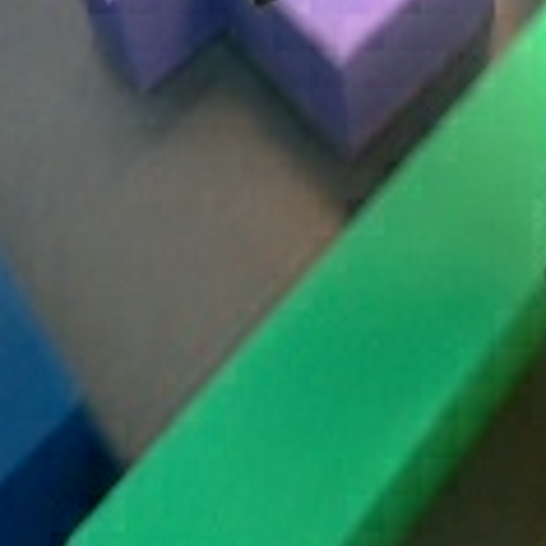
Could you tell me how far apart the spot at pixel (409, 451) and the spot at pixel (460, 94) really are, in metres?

approximately 0.110 m

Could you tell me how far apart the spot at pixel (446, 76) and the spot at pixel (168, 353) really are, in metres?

approximately 0.106 m

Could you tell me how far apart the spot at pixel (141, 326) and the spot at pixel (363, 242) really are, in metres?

approximately 0.072 m

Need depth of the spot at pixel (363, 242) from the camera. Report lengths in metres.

approximately 0.159 m

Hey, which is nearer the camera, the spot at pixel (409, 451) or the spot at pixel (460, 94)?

the spot at pixel (409, 451)

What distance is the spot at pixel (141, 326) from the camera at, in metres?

approximately 0.202 m

